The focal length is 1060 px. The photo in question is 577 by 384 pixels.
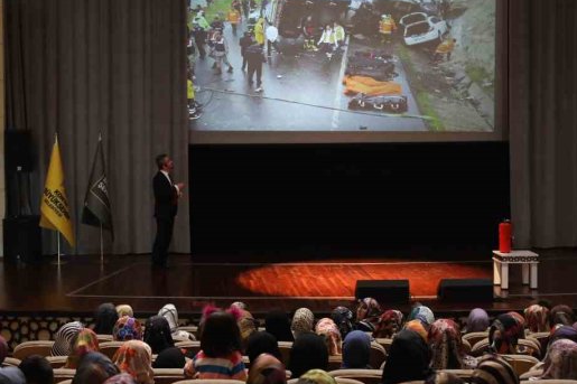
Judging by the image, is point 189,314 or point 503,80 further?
point 503,80

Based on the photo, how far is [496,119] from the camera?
510 inches

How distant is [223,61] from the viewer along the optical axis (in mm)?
12590

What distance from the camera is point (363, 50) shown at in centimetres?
1256

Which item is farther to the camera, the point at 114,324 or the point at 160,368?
the point at 114,324

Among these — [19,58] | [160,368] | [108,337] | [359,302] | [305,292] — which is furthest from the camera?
[19,58]

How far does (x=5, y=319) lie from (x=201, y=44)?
4.87m

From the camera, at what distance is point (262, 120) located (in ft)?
41.4

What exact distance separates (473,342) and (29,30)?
25.4ft

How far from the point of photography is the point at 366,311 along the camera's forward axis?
23.0 feet

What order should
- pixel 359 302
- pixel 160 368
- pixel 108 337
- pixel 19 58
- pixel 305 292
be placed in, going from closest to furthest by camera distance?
pixel 160 368
pixel 108 337
pixel 359 302
pixel 305 292
pixel 19 58

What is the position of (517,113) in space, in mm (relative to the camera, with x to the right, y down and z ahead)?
(2747, -944, 12772)

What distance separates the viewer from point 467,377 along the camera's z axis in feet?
13.3

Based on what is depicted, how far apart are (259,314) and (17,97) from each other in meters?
5.11

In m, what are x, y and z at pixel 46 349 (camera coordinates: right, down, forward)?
(-1.36, 0.89, 6.00)

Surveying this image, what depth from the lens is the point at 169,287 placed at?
1008cm

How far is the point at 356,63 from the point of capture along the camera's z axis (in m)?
12.5

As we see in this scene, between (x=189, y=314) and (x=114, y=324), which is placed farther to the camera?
(x=189, y=314)

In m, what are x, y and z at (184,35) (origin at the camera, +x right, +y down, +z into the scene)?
(-1.22, -1.84, 12.38)

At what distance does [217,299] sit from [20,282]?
2.27 metres

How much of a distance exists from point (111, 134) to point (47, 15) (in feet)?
5.23

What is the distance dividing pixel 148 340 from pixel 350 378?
1716mm

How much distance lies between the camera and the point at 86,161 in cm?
1249
